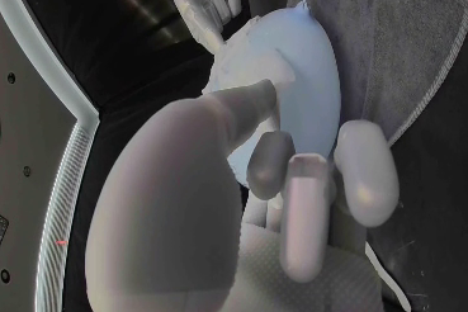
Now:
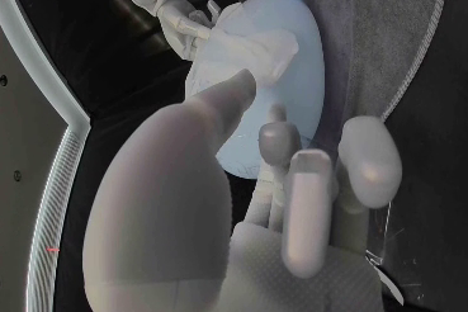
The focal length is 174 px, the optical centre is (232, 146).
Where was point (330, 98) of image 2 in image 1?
[346, 104]
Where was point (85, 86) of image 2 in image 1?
[94, 81]
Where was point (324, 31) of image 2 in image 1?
[341, 35]
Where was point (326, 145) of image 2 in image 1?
hidden
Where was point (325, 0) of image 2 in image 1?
[343, 3]
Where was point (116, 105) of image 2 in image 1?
[124, 99]
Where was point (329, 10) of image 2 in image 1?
[347, 14]
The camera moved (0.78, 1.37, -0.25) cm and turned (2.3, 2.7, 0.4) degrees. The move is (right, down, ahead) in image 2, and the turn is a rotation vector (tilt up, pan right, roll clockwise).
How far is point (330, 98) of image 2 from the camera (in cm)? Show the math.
In image 1: (346, 104)
Lens distortion: too large to triangulate
Estimated depth ≈ 20.4 cm
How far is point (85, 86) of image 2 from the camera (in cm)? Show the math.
In image 1: (94, 81)
Lens distortion: too large to triangulate
Estimated depth ≈ 105.7 cm
